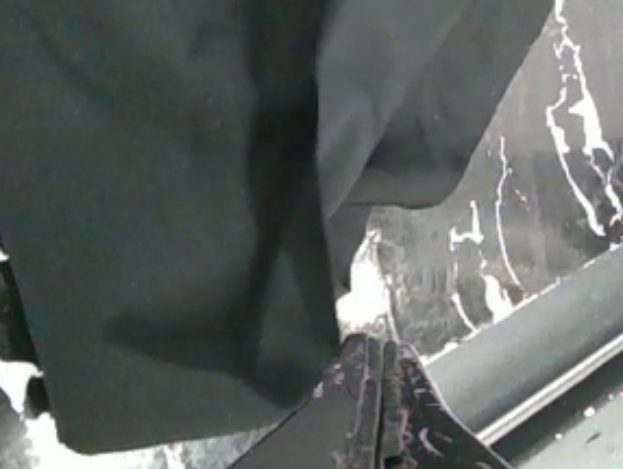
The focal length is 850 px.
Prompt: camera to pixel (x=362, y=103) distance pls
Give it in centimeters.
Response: Somewhere near 18.5 cm.

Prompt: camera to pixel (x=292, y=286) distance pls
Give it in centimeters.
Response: Somewhere near 18.5 cm.

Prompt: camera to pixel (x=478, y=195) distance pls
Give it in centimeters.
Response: Somewhere near 21.4 cm.

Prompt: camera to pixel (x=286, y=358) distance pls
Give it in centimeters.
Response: Somewhere near 18.6 cm.

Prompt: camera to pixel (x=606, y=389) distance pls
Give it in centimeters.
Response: Somewhere near 25.3 cm.

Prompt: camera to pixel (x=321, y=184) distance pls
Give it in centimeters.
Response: Somewhere near 18.1 cm.

